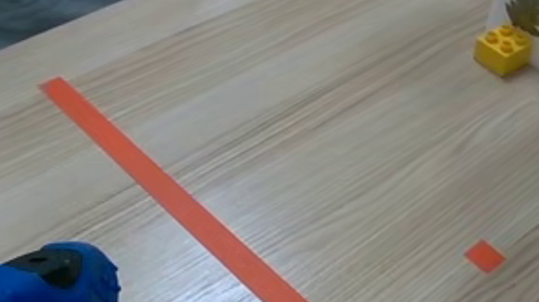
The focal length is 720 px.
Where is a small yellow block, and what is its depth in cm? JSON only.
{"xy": [503, 48], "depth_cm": 55.9}
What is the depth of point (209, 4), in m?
0.630
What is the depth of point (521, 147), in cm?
51.3
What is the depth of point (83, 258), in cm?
10.9
